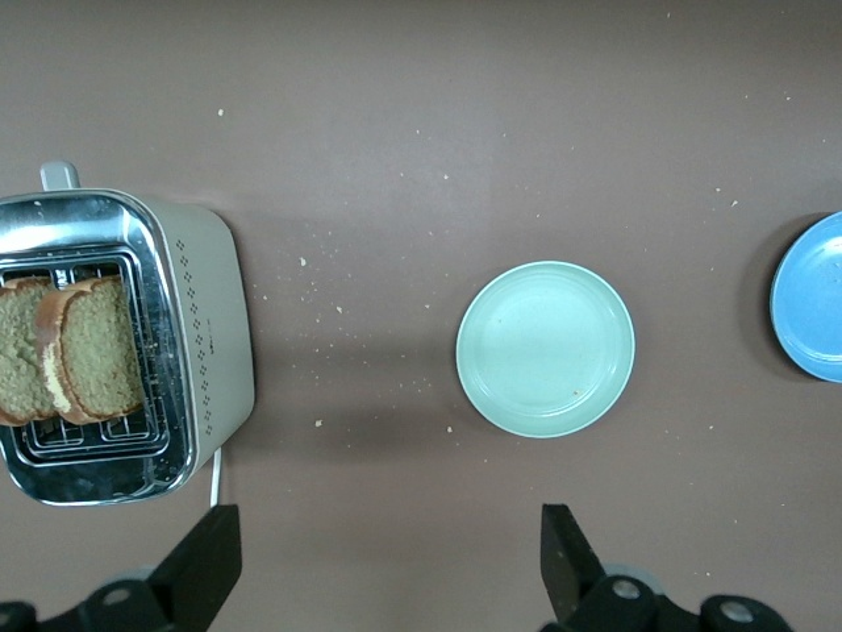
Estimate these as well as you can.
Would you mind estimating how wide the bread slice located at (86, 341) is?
A grasp on the bread slice located at (86, 341) requires a jaw opening of about 7.0cm.
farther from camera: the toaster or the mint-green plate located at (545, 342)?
Of the toaster and the mint-green plate located at (545, 342), the more distant from the viewpoint is the mint-green plate.
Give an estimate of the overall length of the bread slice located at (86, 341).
The physical length of the bread slice located at (86, 341) comes to roughly 10.0cm.
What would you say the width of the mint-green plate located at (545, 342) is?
The span of the mint-green plate located at (545, 342) from edge to edge is 19.9cm.
